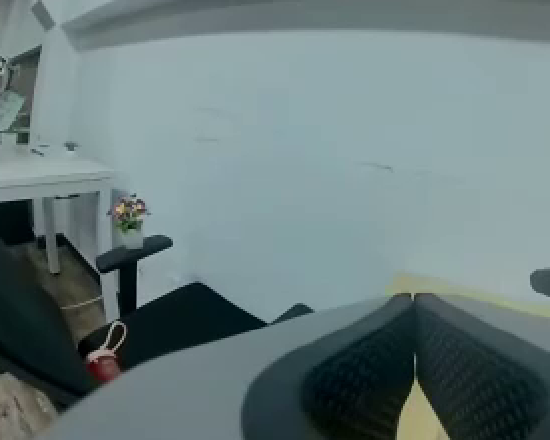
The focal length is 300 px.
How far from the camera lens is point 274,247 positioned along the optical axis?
0.942 m

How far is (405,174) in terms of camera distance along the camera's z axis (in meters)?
0.649

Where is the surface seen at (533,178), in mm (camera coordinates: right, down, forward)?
(525, -67, 466)

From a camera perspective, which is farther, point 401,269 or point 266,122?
point 266,122

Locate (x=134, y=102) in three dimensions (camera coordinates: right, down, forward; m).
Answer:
(-0.658, -0.487, 1.357)

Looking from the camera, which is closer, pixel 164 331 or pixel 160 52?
pixel 164 331

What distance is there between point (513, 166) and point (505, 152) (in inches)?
1.43

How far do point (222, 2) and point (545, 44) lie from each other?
41.04 inches

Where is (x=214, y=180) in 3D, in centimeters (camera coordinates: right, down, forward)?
(-20.4, -12.8, 106.1)

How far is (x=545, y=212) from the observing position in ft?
1.520

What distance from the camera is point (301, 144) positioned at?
32.22 inches

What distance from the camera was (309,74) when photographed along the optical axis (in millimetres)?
768

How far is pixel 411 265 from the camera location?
685mm

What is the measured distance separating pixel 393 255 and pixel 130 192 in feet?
3.948

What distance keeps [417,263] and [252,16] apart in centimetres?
89.5

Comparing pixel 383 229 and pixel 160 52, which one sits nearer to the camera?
pixel 383 229

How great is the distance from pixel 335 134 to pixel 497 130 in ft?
1.323

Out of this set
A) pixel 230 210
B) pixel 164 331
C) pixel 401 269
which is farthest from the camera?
pixel 230 210

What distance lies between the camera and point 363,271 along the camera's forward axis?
2.523 ft

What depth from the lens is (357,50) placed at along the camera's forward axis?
668mm

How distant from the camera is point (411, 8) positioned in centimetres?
55.7

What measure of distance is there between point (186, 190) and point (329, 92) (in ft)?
2.168

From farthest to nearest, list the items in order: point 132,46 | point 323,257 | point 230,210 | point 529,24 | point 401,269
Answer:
point 132,46 > point 230,210 > point 323,257 > point 401,269 > point 529,24
